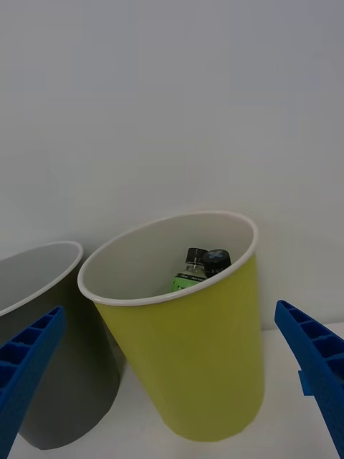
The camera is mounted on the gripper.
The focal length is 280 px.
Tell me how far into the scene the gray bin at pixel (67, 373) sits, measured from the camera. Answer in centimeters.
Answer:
I'd say 35.1 cm.
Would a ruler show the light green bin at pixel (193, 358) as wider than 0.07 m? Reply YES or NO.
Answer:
YES
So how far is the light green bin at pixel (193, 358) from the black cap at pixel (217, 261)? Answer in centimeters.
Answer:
Approximately 10.0 cm.
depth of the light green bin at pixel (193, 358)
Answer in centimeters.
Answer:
Around 26.9 cm.
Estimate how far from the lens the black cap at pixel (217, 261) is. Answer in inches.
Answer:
Roughly 12.0 in from the viewpoint.
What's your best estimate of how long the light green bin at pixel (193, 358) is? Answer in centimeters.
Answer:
I make the light green bin at pixel (193, 358) about 28.0 cm.
